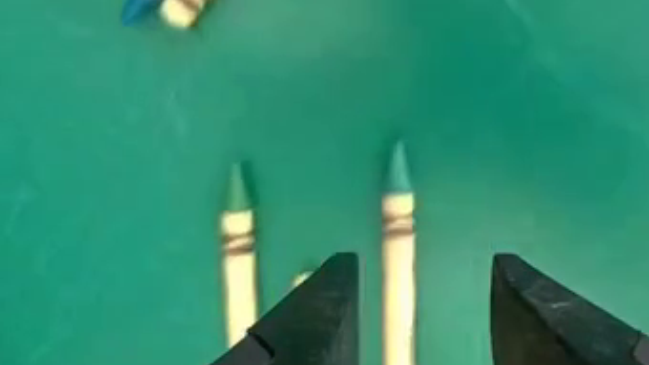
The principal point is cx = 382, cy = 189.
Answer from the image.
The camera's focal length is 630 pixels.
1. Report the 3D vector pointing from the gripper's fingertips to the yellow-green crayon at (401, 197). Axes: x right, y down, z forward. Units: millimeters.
(-3, -15, 59)
